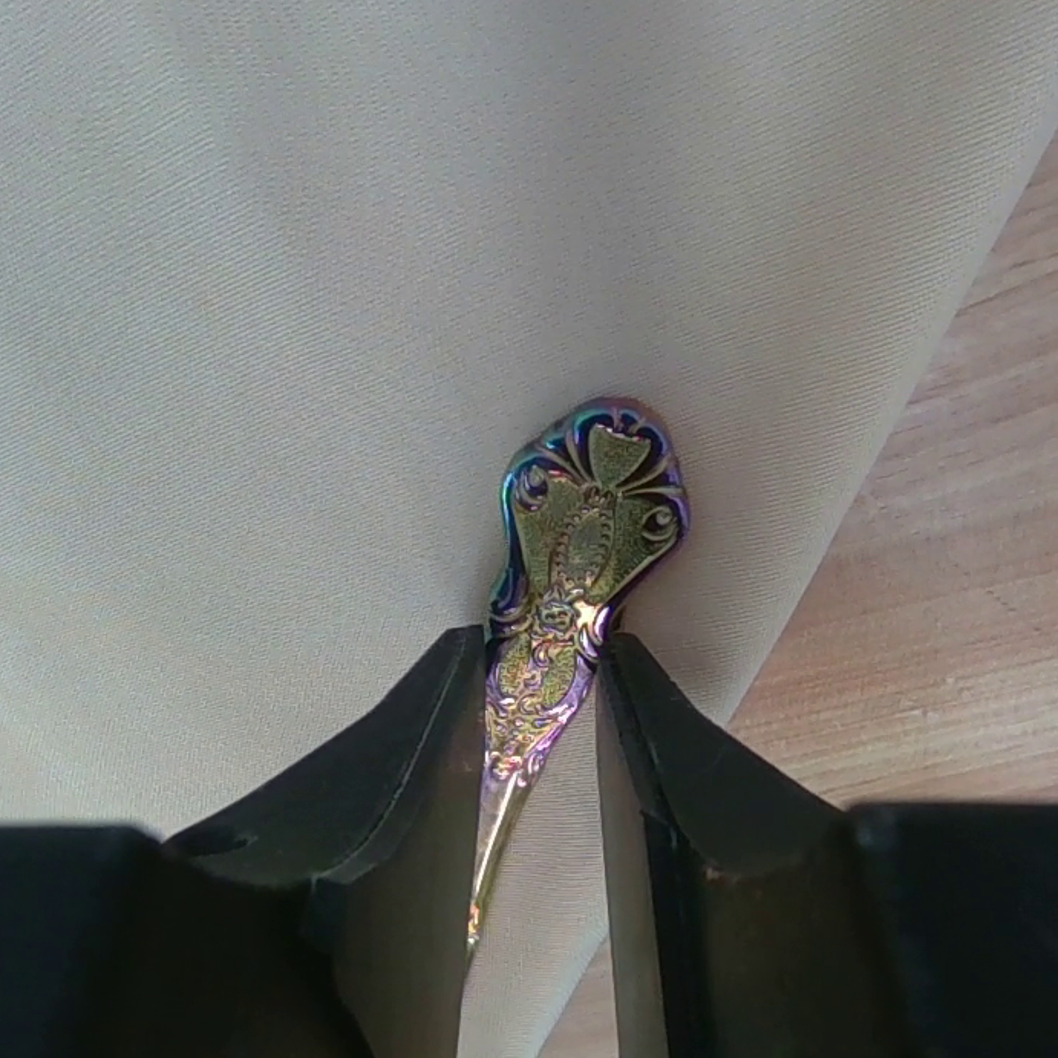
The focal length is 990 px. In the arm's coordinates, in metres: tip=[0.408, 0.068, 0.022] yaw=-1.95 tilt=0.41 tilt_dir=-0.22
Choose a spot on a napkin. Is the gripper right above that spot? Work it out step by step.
Napkin: pixel (149, 293)
Where the gripper would land: (536, 650)
Offset right in the picture ≈ -0.052 m
Offset up in the picture ≈ 0.053 m
Picture right, in the arm's axes = (cos(yaw), sin(yaw)) = (cos(-1.95), sin(-1.95)) = (-0.370, -0.929)
Picture up, in the arm's axes = (-sin(yaw), cos(yaw)) = (0.929, -0.370)
Move = offset right × picture right + offset up × picture up = -0.052 × (-0.370, -0.929) + 0.053 × (0.929, -0.370) = (0.068, 0.029) m
Target = tip + move = (0.408, 0.068) + (0.068, 0.029) = (0.476, 0.097) m
Distance to move = √(0.068² + 0.029²) = 0.074 m
Lined up (within 0.02 m)? 0.074 ≥ 0.02, so no
